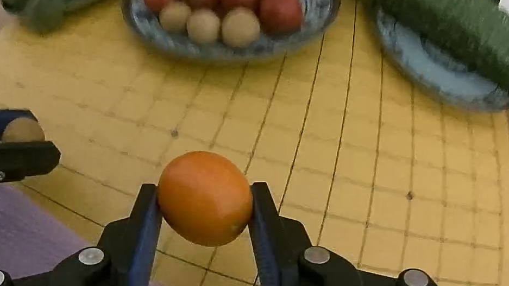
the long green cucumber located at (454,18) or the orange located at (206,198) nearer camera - the orange
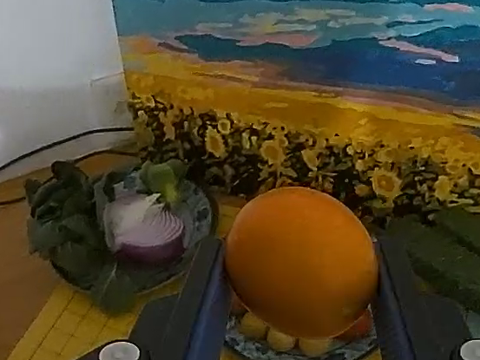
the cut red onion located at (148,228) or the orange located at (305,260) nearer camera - the orange
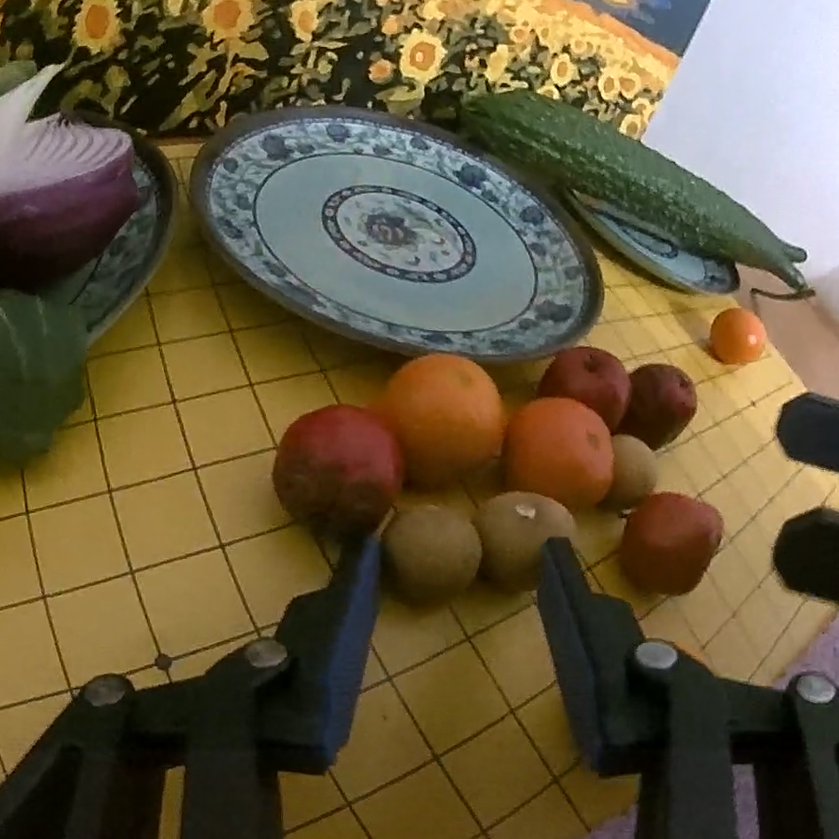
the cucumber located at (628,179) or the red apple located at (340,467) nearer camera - the red apple
